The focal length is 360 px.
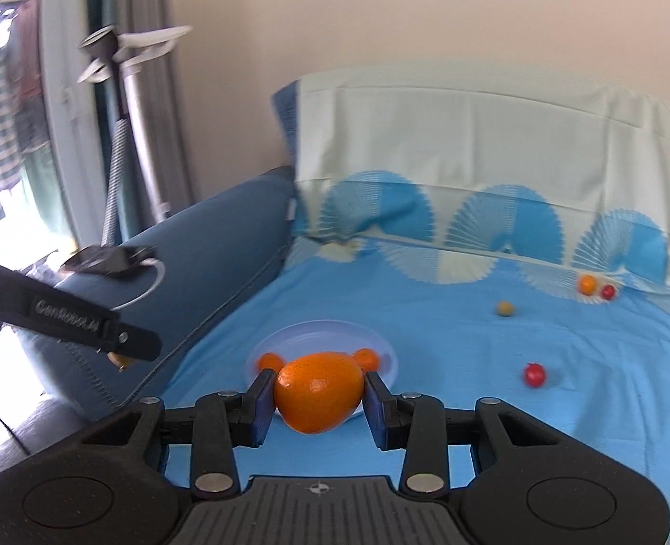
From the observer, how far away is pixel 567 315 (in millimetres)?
522

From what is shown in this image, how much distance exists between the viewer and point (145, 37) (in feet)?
2.007

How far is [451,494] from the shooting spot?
53mm

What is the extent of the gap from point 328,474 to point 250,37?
1.067 m

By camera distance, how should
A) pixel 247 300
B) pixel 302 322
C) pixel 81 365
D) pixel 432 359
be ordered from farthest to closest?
pixel 247 300 > pixel 302 322 > pixel 432 359 > pixel 81 365

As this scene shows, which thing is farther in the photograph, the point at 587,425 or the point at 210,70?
the point at 210,70

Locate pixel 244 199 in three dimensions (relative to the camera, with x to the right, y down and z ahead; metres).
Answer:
(-0.186, -0.153, 0.716)

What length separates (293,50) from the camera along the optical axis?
84.6cm

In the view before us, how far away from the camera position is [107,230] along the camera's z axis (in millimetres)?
769

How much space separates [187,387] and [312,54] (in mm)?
852

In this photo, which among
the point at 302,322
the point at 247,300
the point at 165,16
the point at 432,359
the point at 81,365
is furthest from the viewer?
the point at 165,16

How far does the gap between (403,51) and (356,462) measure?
86.2cm

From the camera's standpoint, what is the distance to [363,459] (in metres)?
0.342

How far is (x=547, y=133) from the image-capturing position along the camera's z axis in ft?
1.993

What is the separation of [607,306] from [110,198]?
3.664ft

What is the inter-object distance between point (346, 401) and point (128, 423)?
7.0cm

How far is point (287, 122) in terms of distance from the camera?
81.8 cm

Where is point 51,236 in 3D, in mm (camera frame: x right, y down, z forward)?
(-1786, -265, 1746)

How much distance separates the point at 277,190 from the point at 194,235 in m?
0.280

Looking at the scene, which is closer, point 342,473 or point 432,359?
point 342,473

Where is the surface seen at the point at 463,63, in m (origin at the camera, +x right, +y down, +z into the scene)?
(0.271, -0.440, 0.628)

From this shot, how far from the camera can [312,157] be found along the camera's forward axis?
77.4 cm
